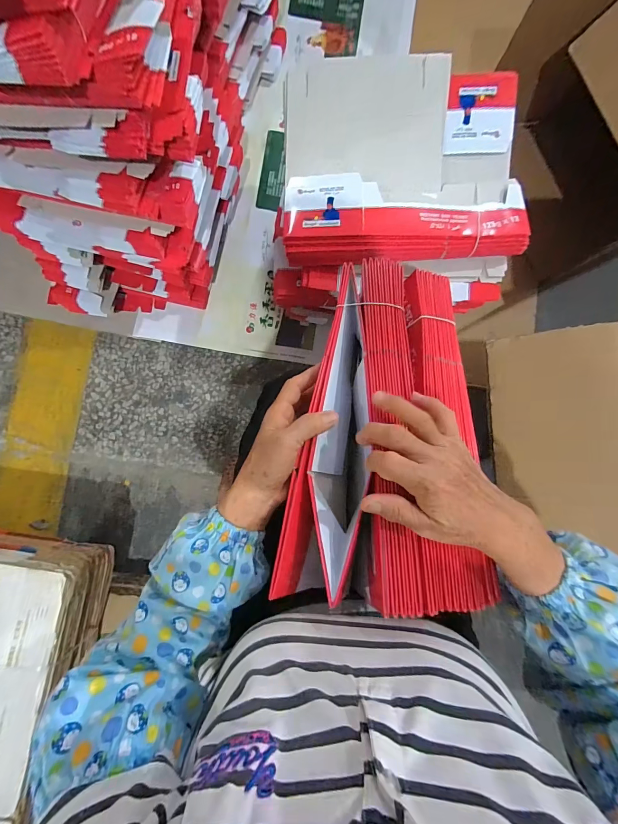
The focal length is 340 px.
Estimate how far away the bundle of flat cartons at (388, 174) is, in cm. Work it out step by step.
Edge pixels: (276, 225), (530, 227)
True size ≈ 38.3 cm
Size in pixels = √((530 − 276)² + (227 − 225)²) = 254 px
Distance from the camera = focal length × true size ÷ size in pixels = 340 × 38.3 ÷ 254 = 51.3 cm
